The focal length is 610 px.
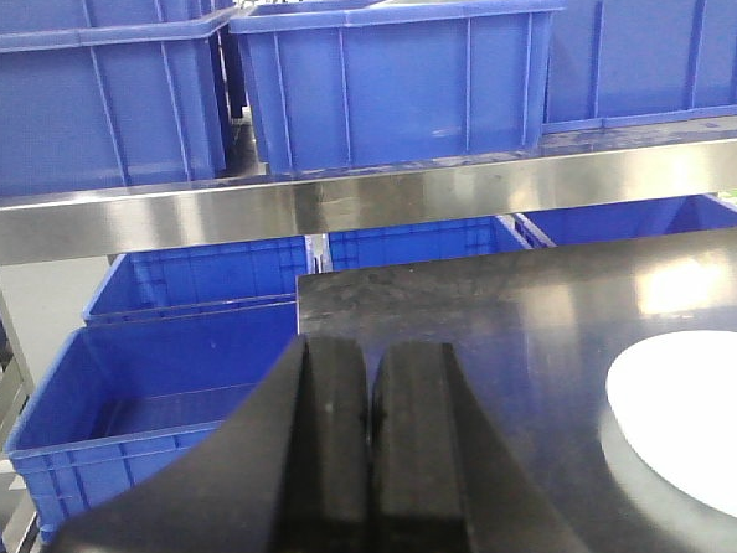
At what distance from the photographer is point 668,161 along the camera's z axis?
0.652 metres

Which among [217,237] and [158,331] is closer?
[217,237]

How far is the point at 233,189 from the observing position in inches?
24.30

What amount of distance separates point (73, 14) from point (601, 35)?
1.986 feet

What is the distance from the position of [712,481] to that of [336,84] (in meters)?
0.487

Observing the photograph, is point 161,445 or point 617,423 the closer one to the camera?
point 617,423

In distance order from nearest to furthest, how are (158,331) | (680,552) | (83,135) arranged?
(680,552)
(83,135)
(158,331)

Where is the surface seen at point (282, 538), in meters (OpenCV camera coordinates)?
(-0.009, 0.027, 0.065)

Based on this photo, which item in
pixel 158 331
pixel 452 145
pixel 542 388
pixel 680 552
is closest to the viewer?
pixel 680 552

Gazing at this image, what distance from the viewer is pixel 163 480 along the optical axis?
0.070 metres

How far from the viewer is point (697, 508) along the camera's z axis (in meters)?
0.357

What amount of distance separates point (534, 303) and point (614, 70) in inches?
15.52

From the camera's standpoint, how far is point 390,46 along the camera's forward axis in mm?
639

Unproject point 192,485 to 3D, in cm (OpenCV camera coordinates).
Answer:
(-1.9, 2.3, 6.9)

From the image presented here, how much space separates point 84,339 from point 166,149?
668 mm

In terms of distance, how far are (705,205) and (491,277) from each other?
1.079 meters

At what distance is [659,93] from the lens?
2.646 ft

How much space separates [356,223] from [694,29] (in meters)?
0.517

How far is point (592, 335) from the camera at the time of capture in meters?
0.521

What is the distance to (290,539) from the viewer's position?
0.237ft

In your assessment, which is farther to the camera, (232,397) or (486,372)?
(232,397)

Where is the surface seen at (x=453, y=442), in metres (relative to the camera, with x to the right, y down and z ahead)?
(0.012, 0.023, 0.086)

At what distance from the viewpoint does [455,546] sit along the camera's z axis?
0.228ft
